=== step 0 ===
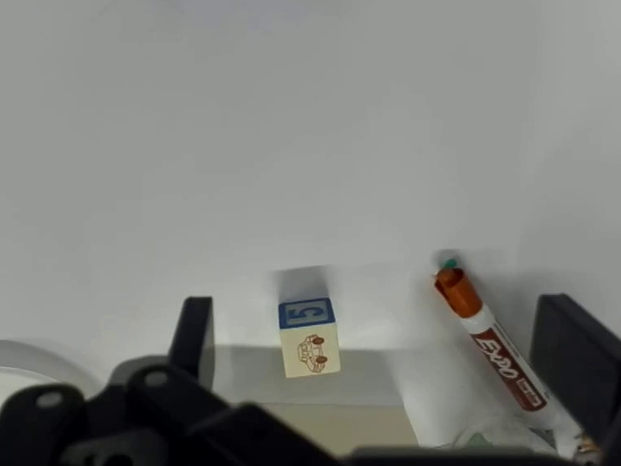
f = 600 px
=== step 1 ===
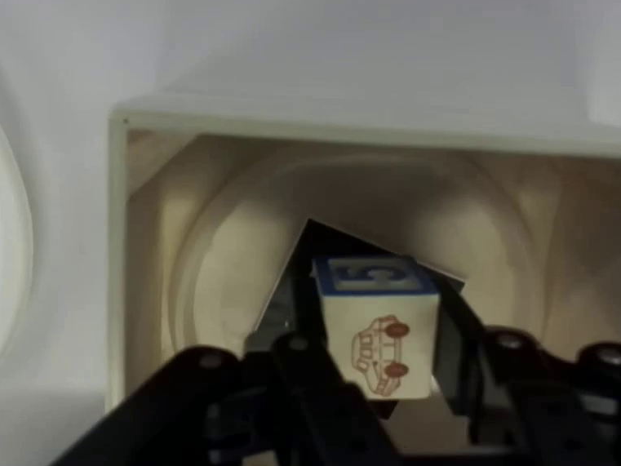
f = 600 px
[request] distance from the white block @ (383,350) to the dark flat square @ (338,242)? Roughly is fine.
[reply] 44 mm
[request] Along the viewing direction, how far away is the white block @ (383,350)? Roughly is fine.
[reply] 156 mm
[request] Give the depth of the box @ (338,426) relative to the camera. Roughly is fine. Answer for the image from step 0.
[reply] 347 mm
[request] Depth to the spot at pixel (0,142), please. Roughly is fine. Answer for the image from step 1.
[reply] 163 mm
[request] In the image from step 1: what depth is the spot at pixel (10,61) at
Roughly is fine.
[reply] 169 mm
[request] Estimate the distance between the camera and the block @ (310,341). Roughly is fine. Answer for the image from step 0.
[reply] 315 mm
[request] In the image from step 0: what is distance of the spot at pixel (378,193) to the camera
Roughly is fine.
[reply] 320 mm
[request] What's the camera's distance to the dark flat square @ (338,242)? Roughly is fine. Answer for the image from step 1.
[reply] 189 mm
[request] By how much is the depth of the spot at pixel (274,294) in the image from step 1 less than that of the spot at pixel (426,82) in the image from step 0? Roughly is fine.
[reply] 111 mm
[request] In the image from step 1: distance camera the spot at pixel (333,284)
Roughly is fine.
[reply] 157 mm
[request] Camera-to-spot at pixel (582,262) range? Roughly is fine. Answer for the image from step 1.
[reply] 179 mm
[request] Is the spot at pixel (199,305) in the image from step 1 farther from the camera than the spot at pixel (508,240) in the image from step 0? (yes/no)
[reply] no
